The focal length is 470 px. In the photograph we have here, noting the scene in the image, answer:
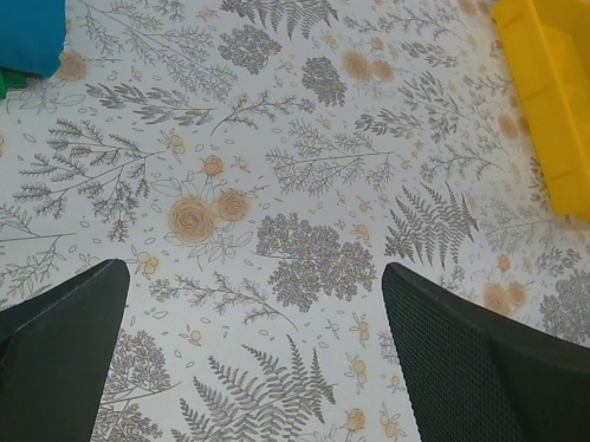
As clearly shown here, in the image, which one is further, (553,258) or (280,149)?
(553,258)

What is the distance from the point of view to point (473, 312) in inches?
4.01

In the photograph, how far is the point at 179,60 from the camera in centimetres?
41.7

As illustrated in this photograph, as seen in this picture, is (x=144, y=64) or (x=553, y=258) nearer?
(x=144, y=64)

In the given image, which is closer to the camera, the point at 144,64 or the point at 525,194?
the point at 144,64

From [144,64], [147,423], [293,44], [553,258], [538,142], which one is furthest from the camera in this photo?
[538,142]

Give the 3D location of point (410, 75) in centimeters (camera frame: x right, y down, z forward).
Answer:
(14.4, -18.3, 58.9)

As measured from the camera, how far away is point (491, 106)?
0.661 m

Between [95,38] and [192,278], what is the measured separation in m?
0.220

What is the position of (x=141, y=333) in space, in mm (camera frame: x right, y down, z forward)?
(-112, 82, 331)

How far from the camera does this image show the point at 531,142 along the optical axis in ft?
2.254

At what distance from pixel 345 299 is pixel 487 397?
0.355 m

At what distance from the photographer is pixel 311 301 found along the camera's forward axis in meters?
0.415

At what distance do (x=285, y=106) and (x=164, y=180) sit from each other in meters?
0.156

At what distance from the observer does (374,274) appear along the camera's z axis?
462 millimetres

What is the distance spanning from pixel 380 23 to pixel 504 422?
0.588 meters

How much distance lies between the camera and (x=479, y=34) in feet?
2.311

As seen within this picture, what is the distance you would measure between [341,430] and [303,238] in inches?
6.58

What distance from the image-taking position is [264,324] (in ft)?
1.263

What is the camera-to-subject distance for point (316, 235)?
43.9cm

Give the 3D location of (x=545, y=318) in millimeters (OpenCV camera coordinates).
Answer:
(301, 117, 584)

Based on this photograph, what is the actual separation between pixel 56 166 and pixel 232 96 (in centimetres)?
17.6

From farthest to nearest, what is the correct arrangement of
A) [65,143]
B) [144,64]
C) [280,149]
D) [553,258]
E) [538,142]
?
1. [538,142]
2. [553,258]
3. [280,149]
4. [144,64]
5. [65,143]
